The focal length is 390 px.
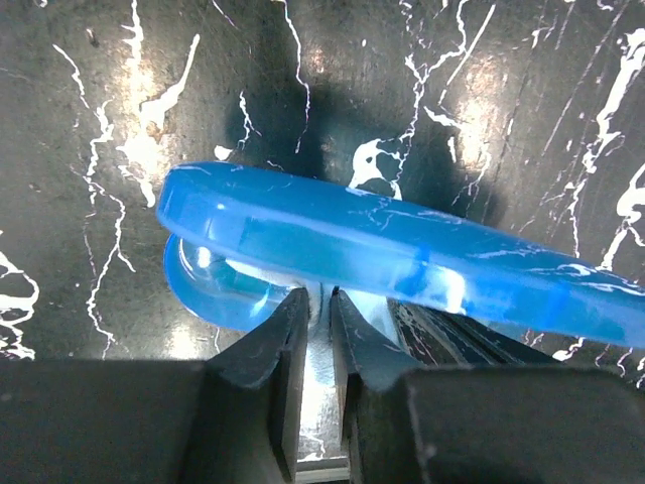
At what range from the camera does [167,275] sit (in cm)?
15.8

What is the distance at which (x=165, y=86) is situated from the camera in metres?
0.133

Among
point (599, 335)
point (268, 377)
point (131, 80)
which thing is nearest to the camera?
point (268, 377)

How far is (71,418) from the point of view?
3.1cm

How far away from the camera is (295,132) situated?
0.482 ft

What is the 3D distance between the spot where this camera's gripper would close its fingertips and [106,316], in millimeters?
100

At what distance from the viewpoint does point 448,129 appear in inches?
6.07

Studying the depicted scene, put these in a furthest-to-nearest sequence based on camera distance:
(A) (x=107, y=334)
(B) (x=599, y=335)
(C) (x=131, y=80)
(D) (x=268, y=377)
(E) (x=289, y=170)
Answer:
(A) (x=107, y=334)
(E) (x=289, y=170)
(C) (x=131, y=80)
(B) (x=599, y=335)
(D) (x=268, y=377)

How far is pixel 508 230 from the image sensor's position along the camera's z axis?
0.181 m

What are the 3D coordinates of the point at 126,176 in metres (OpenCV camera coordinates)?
(-0.074, -0.026, 0.146)

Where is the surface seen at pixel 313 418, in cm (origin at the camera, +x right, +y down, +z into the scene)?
(-0.6, 10.1, 22.8)

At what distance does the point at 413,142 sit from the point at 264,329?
0.317ft

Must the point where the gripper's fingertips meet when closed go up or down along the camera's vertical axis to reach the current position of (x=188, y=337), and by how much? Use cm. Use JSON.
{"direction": "down", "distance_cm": 2.4}

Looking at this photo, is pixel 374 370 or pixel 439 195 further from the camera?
pixel 439 195

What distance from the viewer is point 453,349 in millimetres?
148

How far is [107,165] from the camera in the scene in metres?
0.143

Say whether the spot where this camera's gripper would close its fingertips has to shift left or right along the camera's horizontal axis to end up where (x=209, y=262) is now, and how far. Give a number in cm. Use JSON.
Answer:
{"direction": "left", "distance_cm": 4.4}

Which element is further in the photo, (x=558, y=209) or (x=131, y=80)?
(x=558, y=209)

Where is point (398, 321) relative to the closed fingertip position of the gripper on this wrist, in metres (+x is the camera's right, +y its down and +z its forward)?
(0.034, 0.013, 0.021)

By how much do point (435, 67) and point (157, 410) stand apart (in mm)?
145

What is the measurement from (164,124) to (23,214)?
66 mm

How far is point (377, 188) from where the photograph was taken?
16.2 cm

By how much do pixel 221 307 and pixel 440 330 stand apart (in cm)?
9.0

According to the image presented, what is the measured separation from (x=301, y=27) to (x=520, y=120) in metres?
0.093

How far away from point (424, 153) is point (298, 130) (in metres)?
0.052

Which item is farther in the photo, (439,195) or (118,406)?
(439,195)

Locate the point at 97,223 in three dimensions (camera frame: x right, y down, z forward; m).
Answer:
(-0.089, -0.009, 0.153)
